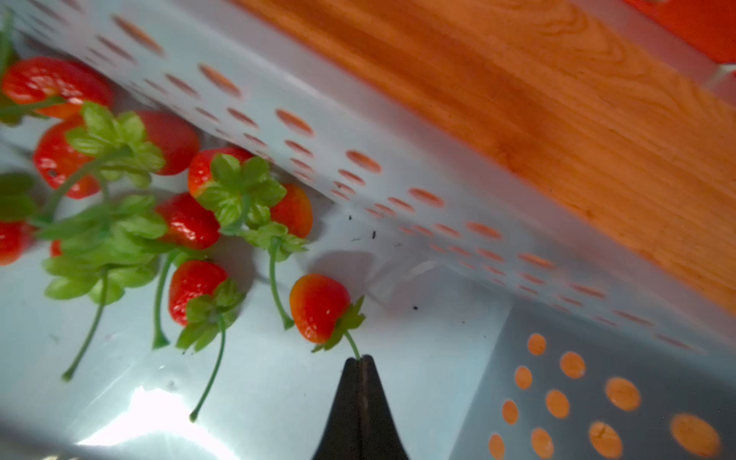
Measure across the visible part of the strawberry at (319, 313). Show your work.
Real size ~ 3.2 cm
Edges: (290, 308), (362, 321)
Apparent size = sqrt((362 - 290)**2 + (321 - 308)**2) = 73 px
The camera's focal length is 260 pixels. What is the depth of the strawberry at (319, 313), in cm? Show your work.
Distance from the camera = focal length * real size / apparent size = 260 * 3.2 / 73 = 11.4 cm
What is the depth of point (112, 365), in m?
0.11
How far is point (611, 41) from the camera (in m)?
0.14
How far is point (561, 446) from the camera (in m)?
0.09
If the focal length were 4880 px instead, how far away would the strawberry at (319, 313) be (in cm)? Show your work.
Distance from the camera = focal length * real size / apparent size = 4880 * 3.2 / 73 = 213.9 cm
